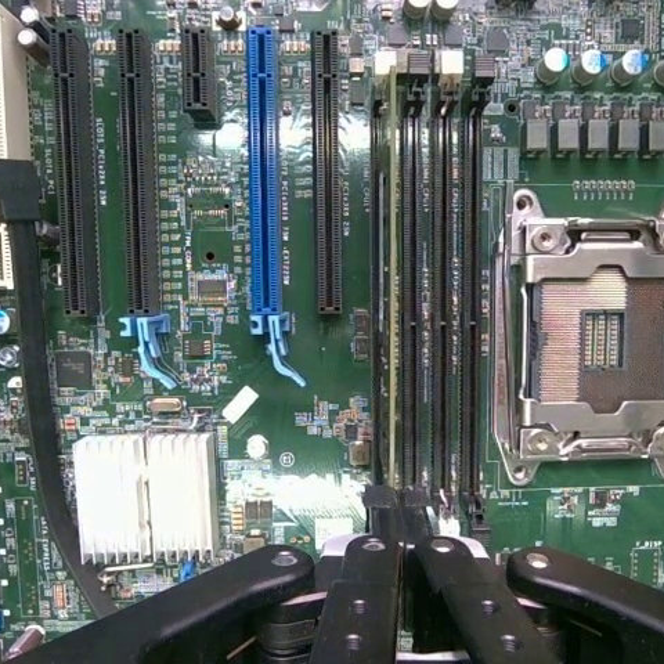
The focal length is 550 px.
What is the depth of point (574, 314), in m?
0.19
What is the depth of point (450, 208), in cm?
18.5
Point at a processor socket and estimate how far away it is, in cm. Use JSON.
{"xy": [601, 311], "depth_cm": 18.9}
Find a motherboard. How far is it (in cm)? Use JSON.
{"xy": [364, 242], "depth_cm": 18.6}
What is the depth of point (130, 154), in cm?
17.6
